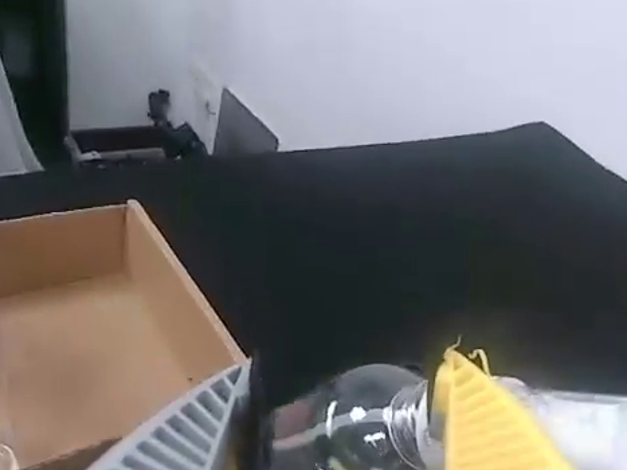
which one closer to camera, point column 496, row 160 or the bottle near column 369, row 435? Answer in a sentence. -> Of point column 496, row 160 and the bottle near column 369, row 435, the one in front from the camera's view is the bottle near column 369, row 435.
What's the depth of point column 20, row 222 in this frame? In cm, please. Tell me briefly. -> The depth of point column 20, row 222 is 34.2 cm.
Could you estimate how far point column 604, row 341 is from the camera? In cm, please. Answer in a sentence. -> Measured from the camera, point column 604, row 341 is 40.3 cm away.
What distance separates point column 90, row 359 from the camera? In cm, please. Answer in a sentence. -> In this image, the depth of point column 90, row 359 is roughly 31.3 cm.
